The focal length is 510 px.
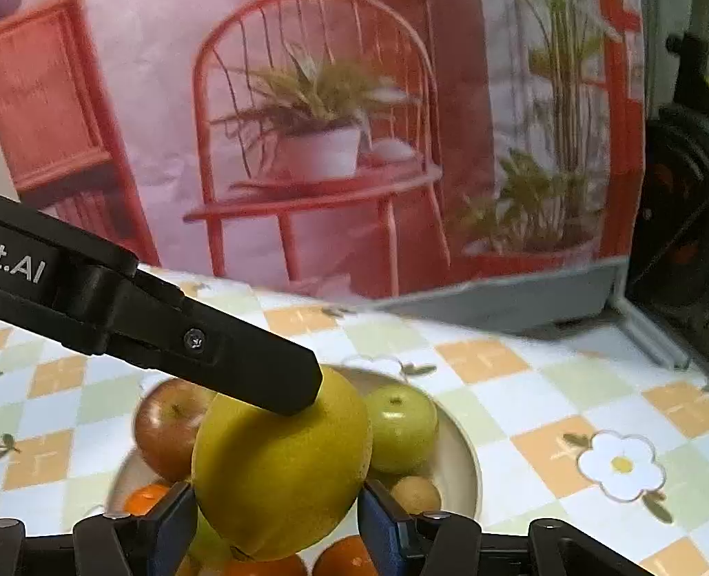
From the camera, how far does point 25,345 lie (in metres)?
0.449

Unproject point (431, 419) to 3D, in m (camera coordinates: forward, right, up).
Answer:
(0.261, 0.041, -0.067)

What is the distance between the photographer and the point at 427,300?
105.3 centimetres

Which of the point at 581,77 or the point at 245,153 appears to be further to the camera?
the point at 581,77

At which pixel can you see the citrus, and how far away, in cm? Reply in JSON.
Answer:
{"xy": [281, 475], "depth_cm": 11.8}

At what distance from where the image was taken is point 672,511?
22.6cm

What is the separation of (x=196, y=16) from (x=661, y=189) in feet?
3.365

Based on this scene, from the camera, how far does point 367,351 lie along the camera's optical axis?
0.391m

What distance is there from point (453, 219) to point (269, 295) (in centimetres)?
57.9

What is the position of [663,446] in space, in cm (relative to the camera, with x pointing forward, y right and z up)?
(26.9, 19.7, -8.8)

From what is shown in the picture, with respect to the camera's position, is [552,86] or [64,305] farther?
[552,86]

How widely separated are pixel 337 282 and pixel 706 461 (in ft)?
2.557

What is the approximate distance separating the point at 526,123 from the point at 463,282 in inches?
13.77

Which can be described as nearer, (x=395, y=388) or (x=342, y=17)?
(x=395, y=388)

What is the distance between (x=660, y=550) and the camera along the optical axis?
0.675ft

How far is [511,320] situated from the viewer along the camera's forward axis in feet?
3.762

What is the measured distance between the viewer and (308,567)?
0.719ft

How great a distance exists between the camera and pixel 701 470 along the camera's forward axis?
247mm
